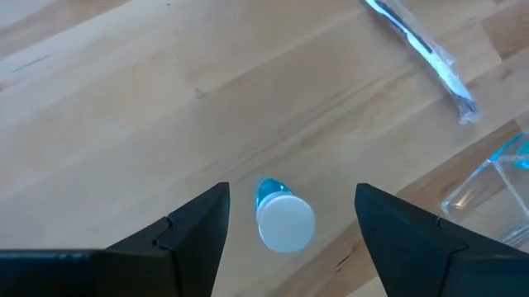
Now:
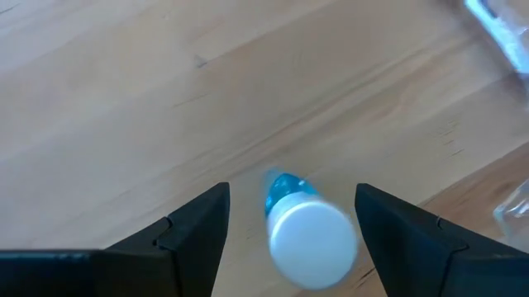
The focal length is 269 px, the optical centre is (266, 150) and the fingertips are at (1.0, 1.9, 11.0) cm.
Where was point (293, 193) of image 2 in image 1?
[274, 193]
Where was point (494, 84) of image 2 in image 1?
[434, 104]
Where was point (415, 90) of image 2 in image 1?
[373, 110]
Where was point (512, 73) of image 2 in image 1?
[447, 94]
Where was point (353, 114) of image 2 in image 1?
[326, 131]
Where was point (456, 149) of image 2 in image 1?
[408, 157]
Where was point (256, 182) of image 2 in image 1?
[251, 188]
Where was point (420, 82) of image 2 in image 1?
[377, 103]
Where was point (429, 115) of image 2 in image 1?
[385, 130]
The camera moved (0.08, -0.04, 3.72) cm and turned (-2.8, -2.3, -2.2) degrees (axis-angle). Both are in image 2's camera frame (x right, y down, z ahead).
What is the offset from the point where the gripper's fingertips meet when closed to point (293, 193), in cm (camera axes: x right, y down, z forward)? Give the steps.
Same point in image 1: (274, 193)
Lens distortion: small
With the camera's turn undone = (274, 193) rotated by (2.8, 2.3, 2.2) degrees = (283, 180)
Shift in y = 180 - 193 = -13 px
Pixels from centre = 180 - 150 = 30 px
Depth = (focal length * move down - pixels from centre * move ahead) / shift = (269 * (-0.04) - 30 * 3.72) / (-13) = (-10.76 - 111.6) / (-13) = -122.36 / (-13) = 9.4 cm
Right of the camera = (x - centre x) * depth / focal length = (293 - 266) * 9.4 / 269 = 0.9 cm
Down from the camera = (y - centre y) * depth / focal length = (193 - 150) * 9.4 / 269 = 1.5 cm
From the fingertips = (right, down, depth) - fingertips = (0.9, 1.5, 9.4) - (1.0, 1.9, 11.0) = (-0.1, -0.4, -1.6) cm
Would the fingertips close on that exact spot? yes
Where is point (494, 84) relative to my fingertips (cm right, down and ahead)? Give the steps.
Same point in image 1: (434, 104)
Lens distortion: small
With the camera's turn undone = (434, 104) rotated by (2.8, 2.3, 2.2) degrees = (453, 96)
Shift in x = 453 - 494 = -41 px
Pixels from centre = 453 - 266 = 187 px
Depth = (focal length * move right - pixels from centre * move ahead) / shift = (269 * 0.08 - 187 * 3.72) / (-41) = (21.52 - 695.64) / (-41) = -674.12 / (-41) = 16.4 cm
Right of the camera ~ 14.2 cm
Down from the camera ~ -4.1 cm
From the fingertips = (right, down, depth) - fingertips = (14.2, -4.1, 16.4) - (1.0, 1.9, 11.0) = (13.2, -6.0, 5.4) cm
Would the fingertips close on that exact spot? no
